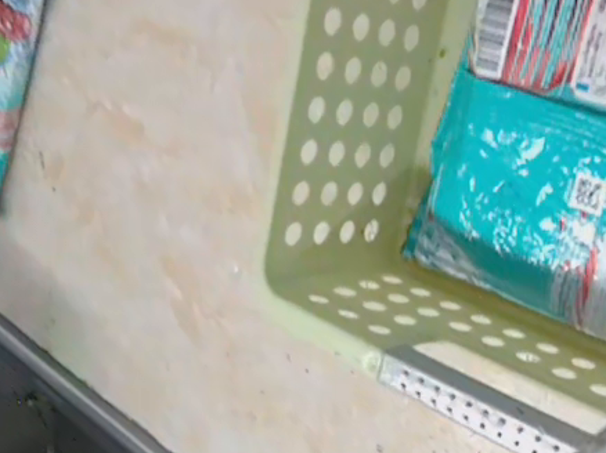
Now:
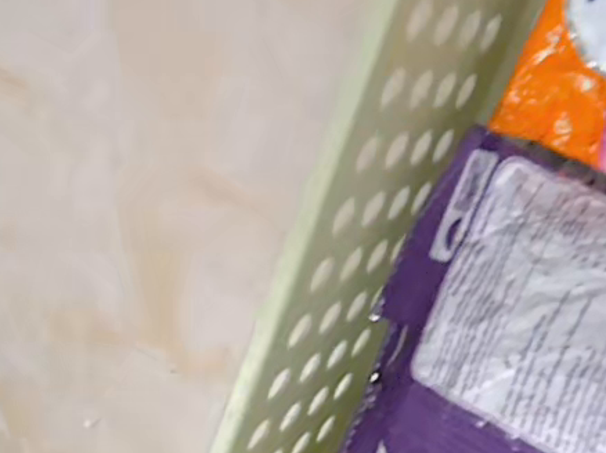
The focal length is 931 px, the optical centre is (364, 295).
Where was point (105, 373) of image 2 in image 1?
[247, 231]
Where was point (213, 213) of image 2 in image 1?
hidden
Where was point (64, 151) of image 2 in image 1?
[209, 73]
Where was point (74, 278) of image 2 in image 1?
[221, 165]
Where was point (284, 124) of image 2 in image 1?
hidden
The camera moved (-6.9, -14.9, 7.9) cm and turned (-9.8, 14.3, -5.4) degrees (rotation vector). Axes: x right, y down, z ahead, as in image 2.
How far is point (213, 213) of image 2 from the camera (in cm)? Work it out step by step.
Match in image 1: hidden, so can't triangulate
Depth ≈ 32.5 cm
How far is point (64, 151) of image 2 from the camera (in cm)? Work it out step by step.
Match in image 1: (209, 73)
Lens distortion: small, but non-square pixels can throw off triangulation
Depth ≈ 34.7 cm
